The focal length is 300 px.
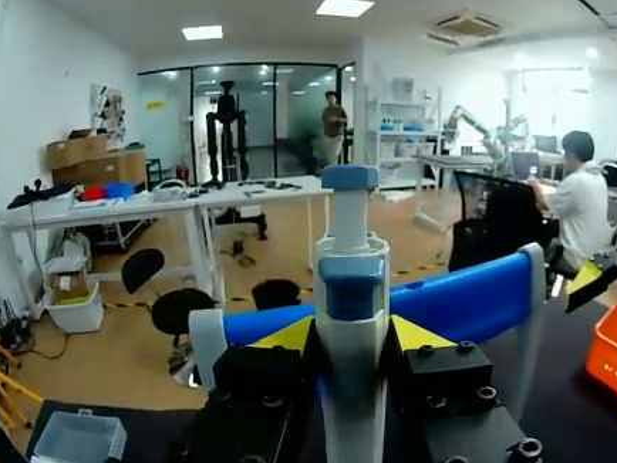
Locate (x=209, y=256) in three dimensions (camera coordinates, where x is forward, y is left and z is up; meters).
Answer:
(1.873, 0.638, -0.166)

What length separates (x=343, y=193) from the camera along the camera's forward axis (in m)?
0.089

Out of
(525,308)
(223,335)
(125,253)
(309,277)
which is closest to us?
(223,335)

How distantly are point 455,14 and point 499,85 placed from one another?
9.404 ft

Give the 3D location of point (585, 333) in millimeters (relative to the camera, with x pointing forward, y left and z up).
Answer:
(401, -556, -233)

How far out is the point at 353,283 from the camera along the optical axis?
8.5 cm

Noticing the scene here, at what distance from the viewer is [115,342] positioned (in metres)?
1.494

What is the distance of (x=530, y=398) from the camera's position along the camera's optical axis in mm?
319

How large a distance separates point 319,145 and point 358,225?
5.891 meters

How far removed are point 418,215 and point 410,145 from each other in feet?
5.264

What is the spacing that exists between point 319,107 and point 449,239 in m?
3.874

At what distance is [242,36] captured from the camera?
13.086 feet

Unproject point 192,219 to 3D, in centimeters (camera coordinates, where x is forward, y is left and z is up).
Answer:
(160.4, 65.0, 5.7)

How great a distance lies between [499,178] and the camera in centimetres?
103.8

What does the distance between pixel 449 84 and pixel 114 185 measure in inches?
204.19

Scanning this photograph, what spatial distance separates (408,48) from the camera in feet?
13.467

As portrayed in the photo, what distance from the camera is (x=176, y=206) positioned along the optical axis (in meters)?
1.530

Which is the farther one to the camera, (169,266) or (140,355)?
(169,266)

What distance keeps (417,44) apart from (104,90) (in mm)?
4928

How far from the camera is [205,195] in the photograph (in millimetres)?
1707

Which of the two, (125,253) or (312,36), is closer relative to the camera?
(125,253)

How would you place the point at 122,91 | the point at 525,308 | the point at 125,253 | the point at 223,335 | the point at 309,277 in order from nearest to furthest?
the point at 223,335, the point at 525,308, the point at 309,277, the point at 125,253, the point at 122,91

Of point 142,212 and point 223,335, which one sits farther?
point 142,212
